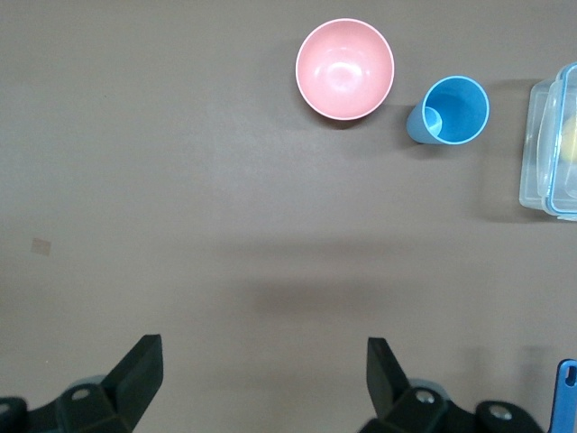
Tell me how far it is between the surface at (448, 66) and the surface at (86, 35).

I get 55.2 cm.

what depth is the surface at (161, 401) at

57.8 cm from the camera.

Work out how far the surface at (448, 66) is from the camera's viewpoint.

Somewhere near 52.2 cm.

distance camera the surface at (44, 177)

Looks like 54.6 cm.

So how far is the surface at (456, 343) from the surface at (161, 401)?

About 49.6 cm, straight-line.

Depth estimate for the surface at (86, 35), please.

Close to 52.6 cm.

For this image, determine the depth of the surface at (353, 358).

I'd estimate 56.6 cm.

